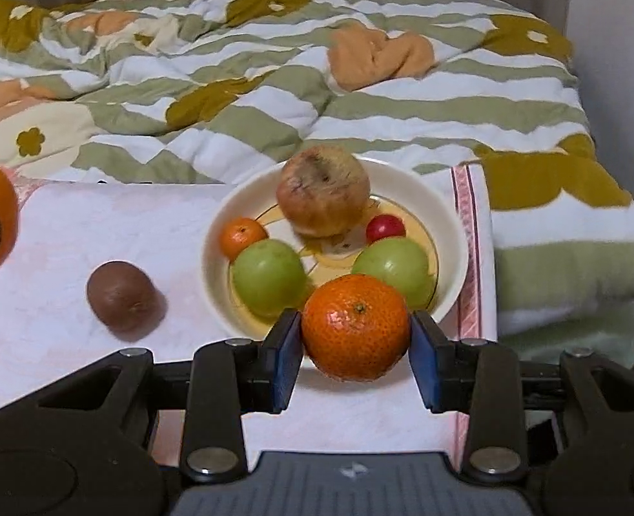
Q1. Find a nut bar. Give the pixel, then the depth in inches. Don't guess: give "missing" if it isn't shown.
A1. missing

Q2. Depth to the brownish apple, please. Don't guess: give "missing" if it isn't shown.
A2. Approximately 13.7 inches

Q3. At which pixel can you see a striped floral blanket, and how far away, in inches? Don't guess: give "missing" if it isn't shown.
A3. <280, 93>, 31.2 inches

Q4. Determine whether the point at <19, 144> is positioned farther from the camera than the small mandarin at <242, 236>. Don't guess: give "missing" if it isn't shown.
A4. Yes

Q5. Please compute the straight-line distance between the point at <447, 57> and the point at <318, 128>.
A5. Approximately 12.7 inches

